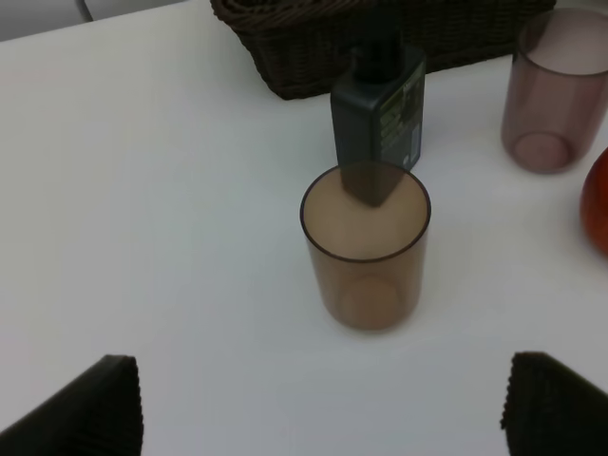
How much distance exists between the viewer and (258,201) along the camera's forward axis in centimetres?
45.9

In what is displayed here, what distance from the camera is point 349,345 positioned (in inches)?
14.77

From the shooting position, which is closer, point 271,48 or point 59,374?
point 59,374

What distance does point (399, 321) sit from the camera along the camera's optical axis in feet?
1.241

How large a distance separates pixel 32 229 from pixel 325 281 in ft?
0.872

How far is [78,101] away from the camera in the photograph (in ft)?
1.842

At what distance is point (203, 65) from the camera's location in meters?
0.570

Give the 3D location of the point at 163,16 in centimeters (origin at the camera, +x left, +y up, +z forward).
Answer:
(15.0, 22.5, 63.0)

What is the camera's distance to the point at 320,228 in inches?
13.75

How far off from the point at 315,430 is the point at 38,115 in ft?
1.326

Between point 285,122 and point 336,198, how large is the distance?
174mm

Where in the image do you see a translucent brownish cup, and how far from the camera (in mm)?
[365,248], 383 mm

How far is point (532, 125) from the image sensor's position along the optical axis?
0.406 metres

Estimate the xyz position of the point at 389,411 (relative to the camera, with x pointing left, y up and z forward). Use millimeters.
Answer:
(-51, -112, 347)

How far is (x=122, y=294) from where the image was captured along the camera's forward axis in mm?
424

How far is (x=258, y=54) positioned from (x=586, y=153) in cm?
26.2

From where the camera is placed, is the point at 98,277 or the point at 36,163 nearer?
the point at 98,277

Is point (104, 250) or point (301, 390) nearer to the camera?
point (301, 390)
